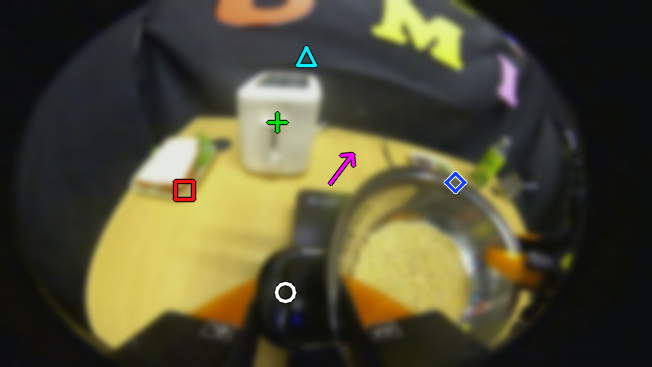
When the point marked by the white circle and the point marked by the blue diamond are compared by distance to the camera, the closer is the point marked by the white circle.
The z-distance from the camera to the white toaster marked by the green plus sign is 23 centimetres.
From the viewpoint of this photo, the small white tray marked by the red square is 22 centimetres away.
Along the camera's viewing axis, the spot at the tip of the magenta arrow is 42 centimetres out.
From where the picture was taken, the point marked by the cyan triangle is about 40 centimetres away.
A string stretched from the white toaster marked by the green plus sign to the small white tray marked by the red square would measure 17 centimetres.
